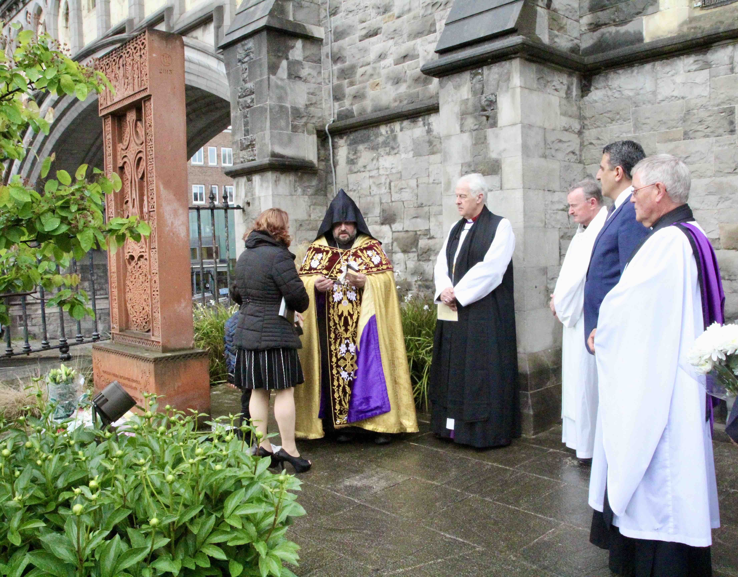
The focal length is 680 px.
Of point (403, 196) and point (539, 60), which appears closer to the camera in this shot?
point (539, 60)

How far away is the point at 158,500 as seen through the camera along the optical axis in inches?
81.4

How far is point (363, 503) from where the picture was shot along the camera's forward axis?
397 cm

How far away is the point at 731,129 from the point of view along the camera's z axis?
5152 millimetres

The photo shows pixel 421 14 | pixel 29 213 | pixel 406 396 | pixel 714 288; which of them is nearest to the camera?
pixel 29 213

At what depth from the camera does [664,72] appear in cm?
547

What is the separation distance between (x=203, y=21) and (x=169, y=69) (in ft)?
19.8

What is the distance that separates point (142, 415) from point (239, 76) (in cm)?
650

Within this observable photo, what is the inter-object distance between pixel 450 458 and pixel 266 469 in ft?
7.66

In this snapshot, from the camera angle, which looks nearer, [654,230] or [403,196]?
[654,230]

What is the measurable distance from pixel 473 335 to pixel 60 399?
9.26ft

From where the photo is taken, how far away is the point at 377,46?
8.02 metres

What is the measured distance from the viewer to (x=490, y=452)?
4.91 m

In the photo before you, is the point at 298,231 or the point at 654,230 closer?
the point at 654,230

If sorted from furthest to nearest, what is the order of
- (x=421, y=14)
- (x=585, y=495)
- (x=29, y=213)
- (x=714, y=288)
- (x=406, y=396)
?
1. (x=421, y=14)
2. (x=406, y=396)
3. (x=585, y=495)
4. (x=714, y=288)
5. (x=29, y=213)

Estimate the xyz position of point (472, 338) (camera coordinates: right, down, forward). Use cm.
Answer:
(76, 36, 499)

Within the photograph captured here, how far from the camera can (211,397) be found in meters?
6.86

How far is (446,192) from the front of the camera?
19.0 ft

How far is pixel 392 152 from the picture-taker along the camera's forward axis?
7.86 meters

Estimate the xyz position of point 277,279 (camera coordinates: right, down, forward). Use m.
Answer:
(-0.60, -0.06, 4.45)

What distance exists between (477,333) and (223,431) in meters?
2.85

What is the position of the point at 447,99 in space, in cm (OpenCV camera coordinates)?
(66, -158, 573)

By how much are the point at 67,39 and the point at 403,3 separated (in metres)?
11.3
